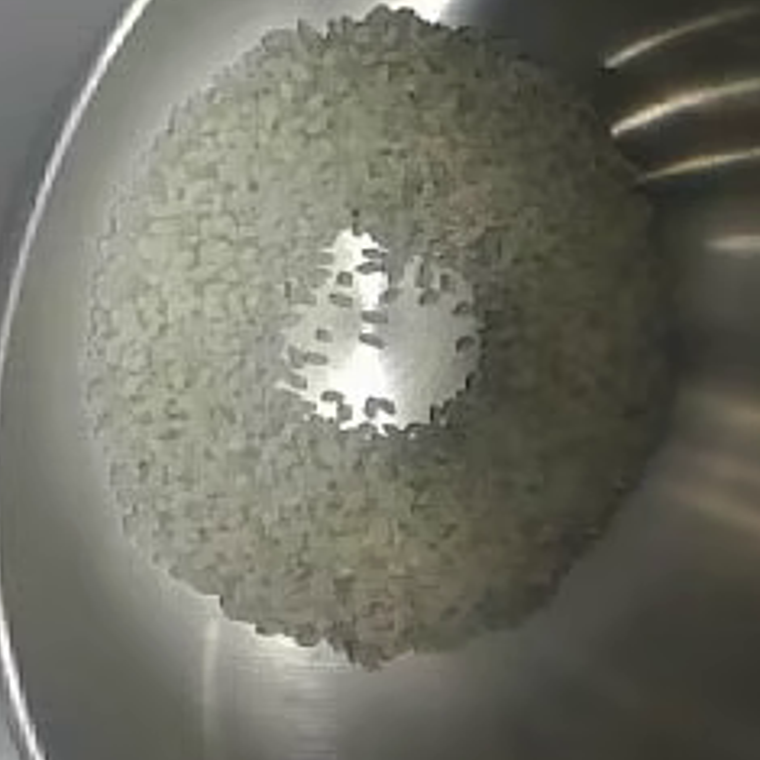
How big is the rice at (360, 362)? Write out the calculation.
True span ≈ 12.4 cm
Edges: (213, 593), (545, 76)
Span in the image = √((545 - 213)² + (593 - 76)²) = 614 px
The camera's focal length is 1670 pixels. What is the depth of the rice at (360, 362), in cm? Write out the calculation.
Distance from the camera = focal length · true span / span in the image = 1670 · 12.4 / 614 = 33.7 cm
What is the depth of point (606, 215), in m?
0.347
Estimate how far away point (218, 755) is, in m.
0.309
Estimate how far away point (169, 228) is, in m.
0.328
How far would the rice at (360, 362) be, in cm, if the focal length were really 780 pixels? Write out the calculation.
Distance from the camera = focal length · true span / span in the image = 780 · 12.4 / 614 = 15.8 cm
